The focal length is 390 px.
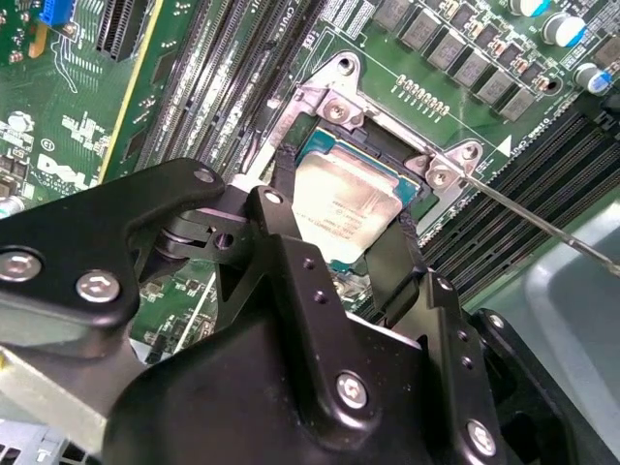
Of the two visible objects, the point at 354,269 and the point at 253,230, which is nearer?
the point at 253,230

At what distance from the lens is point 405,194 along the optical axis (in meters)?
0.145

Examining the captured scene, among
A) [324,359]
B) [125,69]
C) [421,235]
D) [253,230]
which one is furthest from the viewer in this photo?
[421,235]

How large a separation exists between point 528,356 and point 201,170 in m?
0.102

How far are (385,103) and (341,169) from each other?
2.7cm

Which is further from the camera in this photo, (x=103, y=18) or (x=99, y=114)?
(x=99, y=114)

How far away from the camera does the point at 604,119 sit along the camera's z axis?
119 millimetres

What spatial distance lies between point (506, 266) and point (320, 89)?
0.114 meters

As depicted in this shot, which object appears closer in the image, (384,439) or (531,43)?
(384,439)

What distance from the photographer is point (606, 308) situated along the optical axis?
5.49 inches

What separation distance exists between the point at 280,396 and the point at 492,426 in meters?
0.041

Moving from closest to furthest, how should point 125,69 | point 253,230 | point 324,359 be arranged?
point 324,359, point 253,230, point 125,69

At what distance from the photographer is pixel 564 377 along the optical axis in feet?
0.457

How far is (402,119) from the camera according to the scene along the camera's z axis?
0.137m

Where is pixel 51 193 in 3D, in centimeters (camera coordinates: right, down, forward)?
(-11.1, -1.6, 16.5)

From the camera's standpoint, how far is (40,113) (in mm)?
144

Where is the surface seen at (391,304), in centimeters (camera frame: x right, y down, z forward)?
(2.8, 2.5, 12.8)

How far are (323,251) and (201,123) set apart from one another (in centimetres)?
6.9

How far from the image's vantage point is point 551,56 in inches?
4.79

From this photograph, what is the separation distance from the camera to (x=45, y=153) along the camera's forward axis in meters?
0.153

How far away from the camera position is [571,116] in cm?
13.1

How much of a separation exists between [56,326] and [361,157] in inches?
4.31

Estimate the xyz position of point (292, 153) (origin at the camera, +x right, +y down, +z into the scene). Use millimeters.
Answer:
(-6, -28, 138)
